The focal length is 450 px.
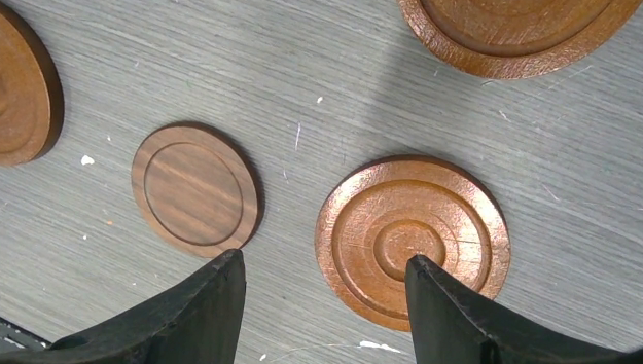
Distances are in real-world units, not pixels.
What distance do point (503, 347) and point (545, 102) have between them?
17.8 centimetres

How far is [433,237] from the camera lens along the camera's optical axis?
247mm

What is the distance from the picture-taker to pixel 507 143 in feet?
0.740

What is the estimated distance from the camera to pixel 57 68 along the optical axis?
0.287m

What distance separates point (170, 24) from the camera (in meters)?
0.256

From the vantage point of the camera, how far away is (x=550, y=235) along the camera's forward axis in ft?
0.770

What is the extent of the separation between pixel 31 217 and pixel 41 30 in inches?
5.63

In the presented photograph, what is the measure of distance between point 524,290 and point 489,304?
0.583ft

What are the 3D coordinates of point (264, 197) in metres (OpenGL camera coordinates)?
(-0.035, -0.010, -0.277)

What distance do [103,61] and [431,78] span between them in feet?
0.639

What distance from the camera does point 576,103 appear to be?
0.211 meters

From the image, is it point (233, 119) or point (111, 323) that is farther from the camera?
point (233, 119)

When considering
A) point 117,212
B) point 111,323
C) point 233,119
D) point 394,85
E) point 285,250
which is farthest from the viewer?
point 117,212

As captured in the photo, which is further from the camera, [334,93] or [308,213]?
[308,213]

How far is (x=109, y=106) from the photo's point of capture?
0.937 feet

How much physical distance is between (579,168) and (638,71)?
50 mm

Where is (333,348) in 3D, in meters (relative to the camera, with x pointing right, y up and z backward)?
(0.009, -0.116, -0.303)

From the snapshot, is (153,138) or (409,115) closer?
(409,115)

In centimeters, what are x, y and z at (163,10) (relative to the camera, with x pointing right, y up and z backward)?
(-8.8, 9.5, -25.4)

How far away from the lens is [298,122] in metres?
0.254

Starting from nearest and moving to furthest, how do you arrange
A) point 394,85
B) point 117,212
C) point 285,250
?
point 394,85
point 285,250
point 117,212

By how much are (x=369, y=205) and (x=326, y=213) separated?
26 mm

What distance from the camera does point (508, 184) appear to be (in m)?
0.232
